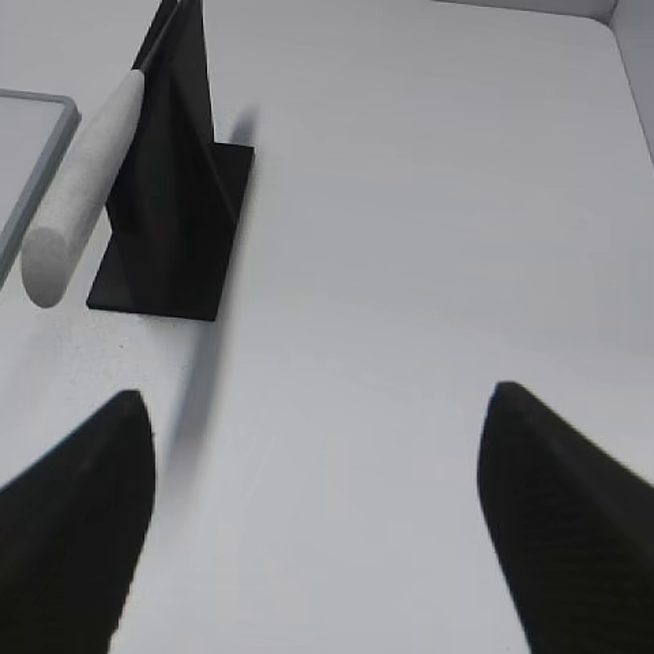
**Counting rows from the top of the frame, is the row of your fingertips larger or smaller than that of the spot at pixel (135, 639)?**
Smaller

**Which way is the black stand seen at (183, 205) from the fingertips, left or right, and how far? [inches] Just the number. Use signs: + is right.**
-3.1

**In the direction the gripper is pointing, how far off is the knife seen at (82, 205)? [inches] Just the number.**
6.3

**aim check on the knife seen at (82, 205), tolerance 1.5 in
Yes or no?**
No

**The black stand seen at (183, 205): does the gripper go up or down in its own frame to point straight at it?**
down

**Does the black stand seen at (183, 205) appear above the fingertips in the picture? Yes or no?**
Yes

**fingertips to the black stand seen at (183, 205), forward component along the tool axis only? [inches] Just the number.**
11.8

